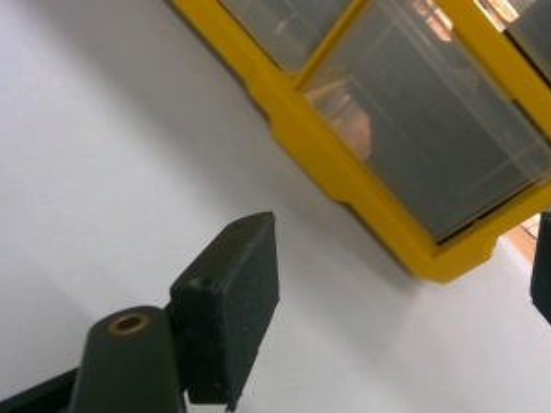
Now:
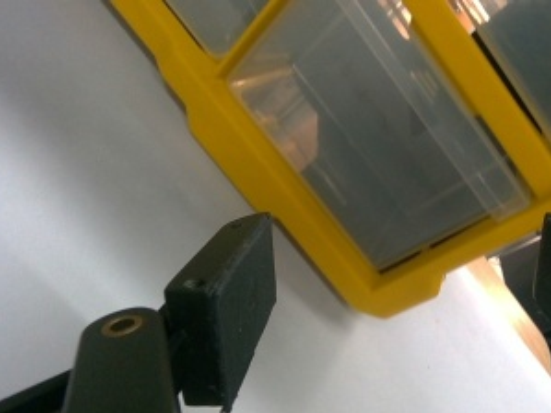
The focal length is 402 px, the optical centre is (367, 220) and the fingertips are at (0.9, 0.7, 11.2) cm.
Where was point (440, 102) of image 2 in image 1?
[481, 91]
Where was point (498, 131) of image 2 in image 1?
[532, 110]
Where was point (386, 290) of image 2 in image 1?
[444, 257]
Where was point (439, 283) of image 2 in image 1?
[490, 247]
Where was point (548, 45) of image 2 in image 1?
out of view
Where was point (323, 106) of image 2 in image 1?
[376, 107]
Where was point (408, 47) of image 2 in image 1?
[450, 47]
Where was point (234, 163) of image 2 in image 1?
[311, 159]
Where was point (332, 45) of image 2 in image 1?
[379, 55]
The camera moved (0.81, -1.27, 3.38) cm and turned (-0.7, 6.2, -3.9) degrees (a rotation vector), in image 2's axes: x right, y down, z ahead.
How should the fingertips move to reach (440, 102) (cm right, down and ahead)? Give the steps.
In image 1: (481, 91)
Lens distortion: small
With the camera's turn undone = (481, 91) rotated by (0.7, -6.2, 3.9) degrees = (444, 95)
Shift in y = 95 - 102 = -7 px, too small to triangulate
Estimated depth ~ 14.4 cm
Right of the camera = (x - centre x) * depth / focal length = (440 - 367) * 14.4 / 402 = 2.6 cm
Down from the camera = (y - centre y) * depth / focal length = (102 - 220) * 14.4 / 402 = -4.2 cm
From the fingertips = (right, down, depth) - fingertips = (2.6, -4.2, 14.4) - (0.9, 0.7, 11.2) = (1.7, -4.9, 3.2) cm
Would the fingertips close on that exact spot? no
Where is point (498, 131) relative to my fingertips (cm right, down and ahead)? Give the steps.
In image 1: (532, 110)
Lens distortion: small, but the shift is too small to rely on once the turn is undone
Estimated depth ~ 14.4 cm
Right of the camera = (x - centre x) * depth / focal length = (498 - 367) * 14.4 / 402 = 4.7 cm
Down from the camera = (y - centre y) * depth / focal length = (131 - 220) * 14.4 / 402 = -3.2 cm
From the fingertips = (right, down, depth) - fingertips = (4.7, -3.2, 14.4) - (0.9, 0.7, 11.2) = (3.8, -3.9, 3.2) cm
Would the fingertips close on that exact spot? no
